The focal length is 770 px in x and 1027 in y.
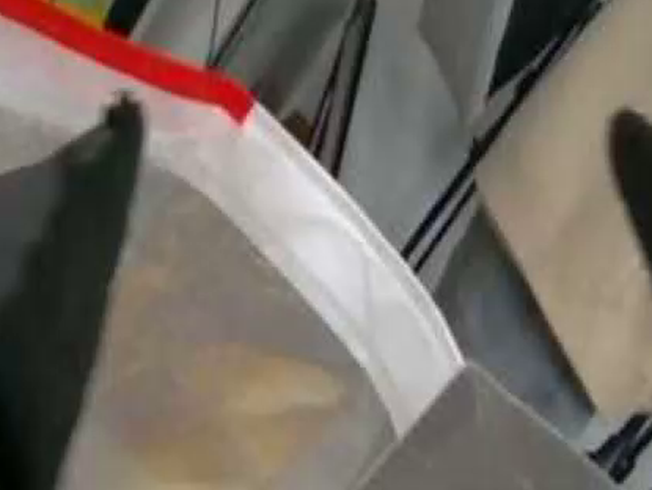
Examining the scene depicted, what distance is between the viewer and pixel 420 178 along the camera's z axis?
9.097 ft

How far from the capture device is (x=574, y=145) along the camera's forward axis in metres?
0.843

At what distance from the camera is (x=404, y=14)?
2.677 m

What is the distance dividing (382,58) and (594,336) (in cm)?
197.2

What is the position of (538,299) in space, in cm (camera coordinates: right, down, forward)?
(24.0, 4.4, 87.4)

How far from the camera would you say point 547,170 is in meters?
0.858

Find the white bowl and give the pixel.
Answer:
[230,420]

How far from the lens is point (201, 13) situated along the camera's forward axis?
1.675 metres

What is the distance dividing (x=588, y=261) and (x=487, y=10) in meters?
0.710

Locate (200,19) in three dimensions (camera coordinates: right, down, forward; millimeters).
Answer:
(-283, -382, 1683)

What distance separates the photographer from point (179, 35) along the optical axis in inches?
65.47

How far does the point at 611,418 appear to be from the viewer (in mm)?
898

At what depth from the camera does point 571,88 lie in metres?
0.856
